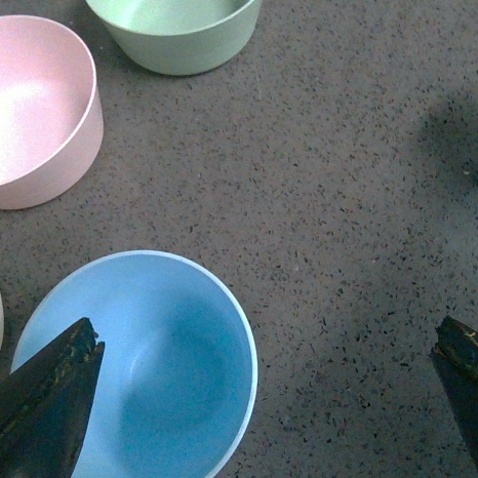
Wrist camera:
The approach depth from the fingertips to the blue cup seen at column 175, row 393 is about 5.8 cm.
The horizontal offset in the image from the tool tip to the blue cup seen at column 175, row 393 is 3.2 cm left.
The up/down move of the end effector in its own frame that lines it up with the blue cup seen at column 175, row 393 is 9.7 cm down.
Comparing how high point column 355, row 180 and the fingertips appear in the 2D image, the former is higher.
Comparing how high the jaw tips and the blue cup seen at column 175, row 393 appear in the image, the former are higher.
